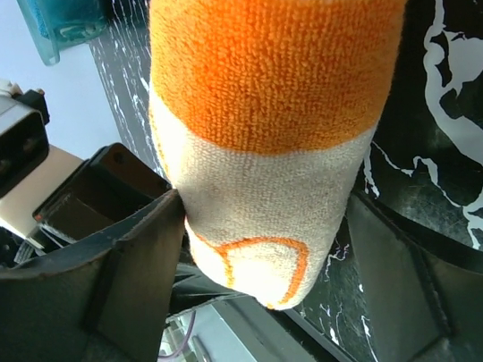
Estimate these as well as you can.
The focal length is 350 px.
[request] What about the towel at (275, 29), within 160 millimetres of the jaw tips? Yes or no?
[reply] yes
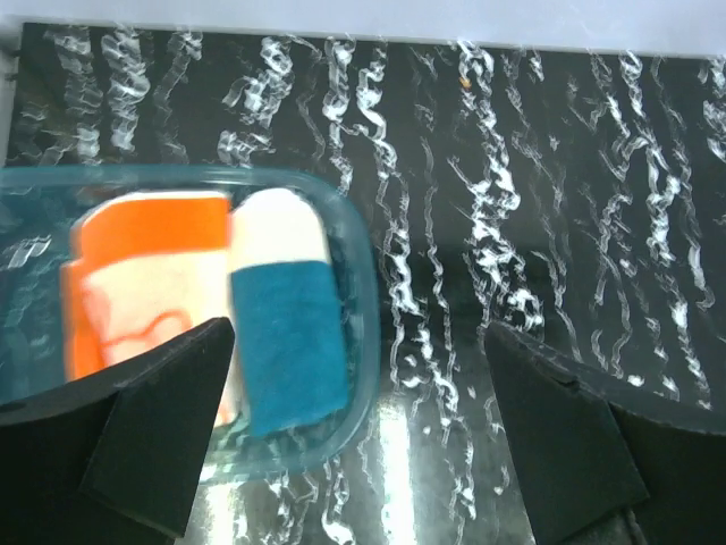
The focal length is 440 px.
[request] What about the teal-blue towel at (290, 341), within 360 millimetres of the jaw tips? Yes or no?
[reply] yes
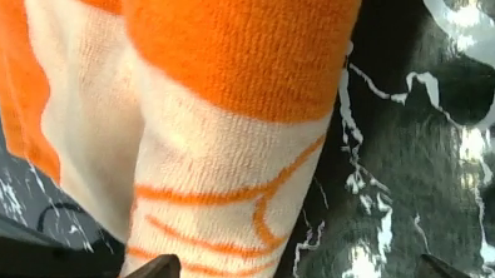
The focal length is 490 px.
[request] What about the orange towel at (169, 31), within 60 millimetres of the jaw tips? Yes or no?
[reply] no
